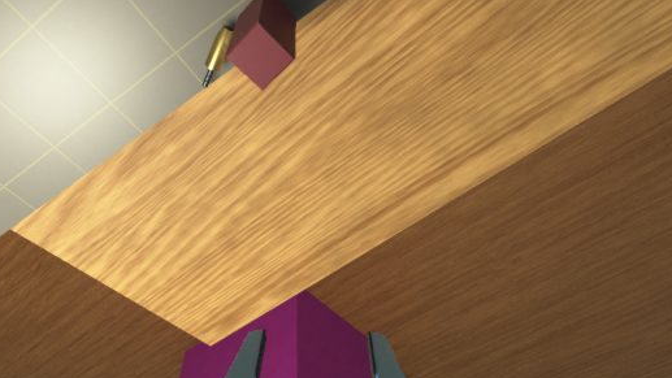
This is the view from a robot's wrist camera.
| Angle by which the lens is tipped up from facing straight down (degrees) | 35 |
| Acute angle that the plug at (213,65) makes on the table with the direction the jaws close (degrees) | 62 |
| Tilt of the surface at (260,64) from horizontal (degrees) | 0 |
